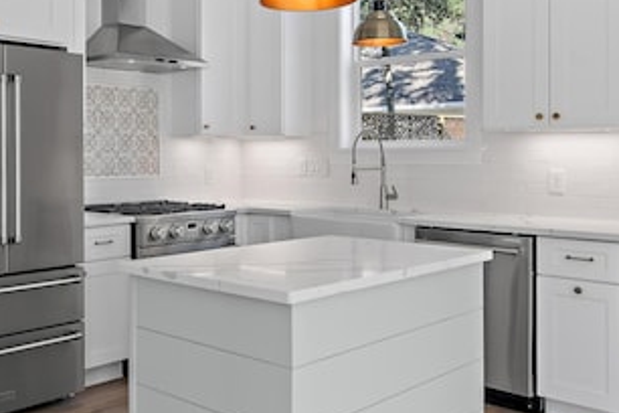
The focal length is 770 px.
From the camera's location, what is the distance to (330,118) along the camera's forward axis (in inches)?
206

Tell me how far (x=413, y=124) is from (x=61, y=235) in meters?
2.37

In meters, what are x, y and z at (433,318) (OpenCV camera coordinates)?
(0.39, 0.36, 2.64)

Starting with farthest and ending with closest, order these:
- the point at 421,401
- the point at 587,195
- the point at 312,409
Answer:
the point at 587,195, the point at 421,401, the point at 312,409

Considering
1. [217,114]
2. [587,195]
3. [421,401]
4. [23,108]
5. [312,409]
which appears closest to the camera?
[312,409]

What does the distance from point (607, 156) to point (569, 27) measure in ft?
2.36

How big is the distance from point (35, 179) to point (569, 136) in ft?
9.22

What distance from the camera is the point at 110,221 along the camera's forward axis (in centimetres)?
409

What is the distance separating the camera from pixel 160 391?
2373mm

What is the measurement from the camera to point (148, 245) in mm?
4235

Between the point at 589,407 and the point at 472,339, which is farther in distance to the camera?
the point at 589,407

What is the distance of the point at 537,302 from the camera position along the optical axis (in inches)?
154

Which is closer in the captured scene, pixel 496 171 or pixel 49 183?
pixel 49 183

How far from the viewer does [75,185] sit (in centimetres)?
377

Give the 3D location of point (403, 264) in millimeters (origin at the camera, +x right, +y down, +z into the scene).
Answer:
(281, 175, 2481)

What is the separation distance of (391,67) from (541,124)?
3.97ft

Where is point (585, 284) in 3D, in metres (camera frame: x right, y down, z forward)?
(1.23, 0.35, 3.79)

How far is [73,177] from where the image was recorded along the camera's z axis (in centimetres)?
375

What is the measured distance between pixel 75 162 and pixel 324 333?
209cm

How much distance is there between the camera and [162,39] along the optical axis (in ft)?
15.2

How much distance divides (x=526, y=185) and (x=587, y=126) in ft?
1.97

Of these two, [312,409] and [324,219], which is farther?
[324,219]

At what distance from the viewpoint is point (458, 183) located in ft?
15.6
